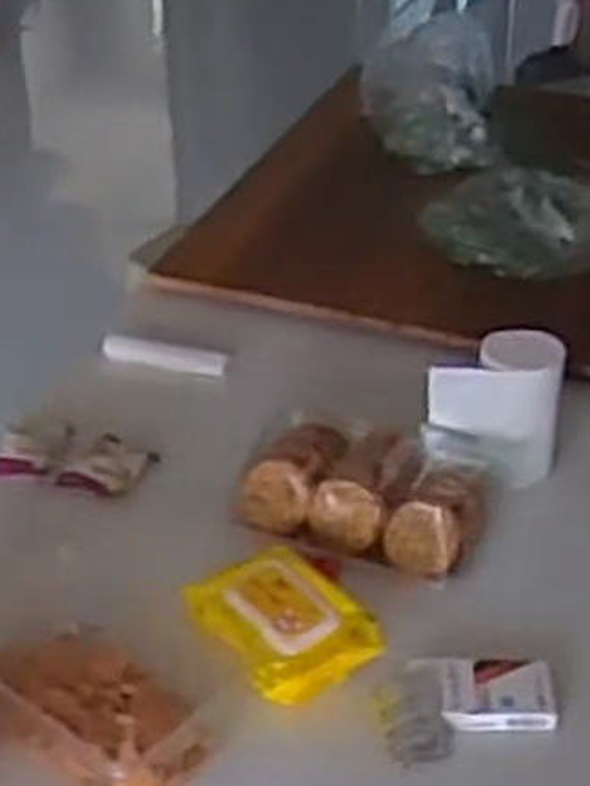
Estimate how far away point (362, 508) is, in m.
1.259
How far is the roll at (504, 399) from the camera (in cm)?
131.4
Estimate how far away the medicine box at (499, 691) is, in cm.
113.5
